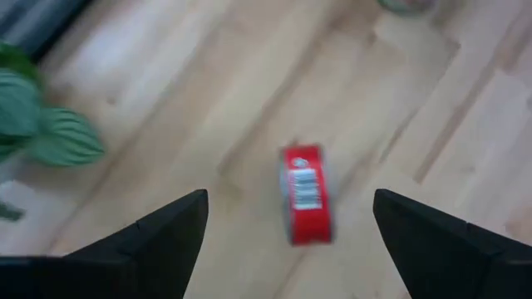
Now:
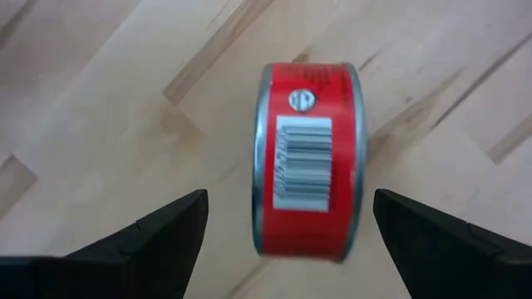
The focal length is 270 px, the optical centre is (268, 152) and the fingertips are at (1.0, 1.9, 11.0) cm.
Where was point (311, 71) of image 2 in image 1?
[301, 150]
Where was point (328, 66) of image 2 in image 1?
[309, 146]
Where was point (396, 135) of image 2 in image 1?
[357, 174]
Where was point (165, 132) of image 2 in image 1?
[219, 194]
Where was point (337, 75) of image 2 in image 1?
[312, 149]
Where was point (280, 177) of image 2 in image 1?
[297, 195]
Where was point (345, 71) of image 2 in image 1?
[316, 147]
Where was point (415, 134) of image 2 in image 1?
[369, 172]
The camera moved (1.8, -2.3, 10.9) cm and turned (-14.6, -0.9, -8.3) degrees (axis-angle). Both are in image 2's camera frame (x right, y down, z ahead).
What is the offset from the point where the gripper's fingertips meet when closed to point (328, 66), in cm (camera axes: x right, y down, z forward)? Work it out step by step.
Same point in image 1: (309, 146)
Lens distortion: small
Corrected for the turn = (309, 146) rotated by (14.6, 0.9, 8.3) degrees = (321, 82)
Parallax in y = 82 - 66 = 16 px
Pixels from centre = 82 - 152 = -70 px
Depth = (focal length · move down - pixels from centre · move ahead) / parallax = (270 · (-2.3) - (-70) · 10.9) / 16 = (-621 - (-763)) / 16 = 142 / 16 = 8.9 cm
Right of the camera = (x - centre x) · depth / focal length = (328 - 268) · 8.9 / 270 = 2.0 cm
Down from the camera = (y - centre y) · depth / focal length = (66 - 152) · 8.9 / 270 = -2.8 cm
From the fingertips = (right, down, depth) - fingertips = (2.0, -2.8, 8.9) - (1.0, 1.9, 11.0) = (1.0, -4.7, -2.1) cm
Is that point where the fingertips would close? no
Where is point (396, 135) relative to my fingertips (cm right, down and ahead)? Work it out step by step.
Same point in image 1: (357, 174)
Lens distortion: small
Corrected for the turn = (357, 174) rotated by (14.6, 0.9, 8.3) degrees = (363, 118)
Parallax in x = 363 - 396 = -33 px
Pixels from centre = 363 - 268 = 95 px
Depth = (focal length · move right - pixels from centre · move ahead) / parallax = (270 · 1.8 - 95 · 10.9) / (-33) = (486 - 1035.5) / (-33) = -549.5 / (-33) = 16.7 cm
Right of the camera = (x - centre x) · depth / focal length = (396 - 268) · 16.7 / 270 = 7.9 cm
Down from the camera = (y - centre y) · depth / focal length = (135 - 152) · 16.7 / 270 = -1.1 cm
From the fingertips = (right, down, depth) - fingertips = (7.9, -1.1, 16.7) - (1.0, 1.9, 11.0) = (6.9, -3.0, 5.7) cm
Is that point where the fingertips would close? no
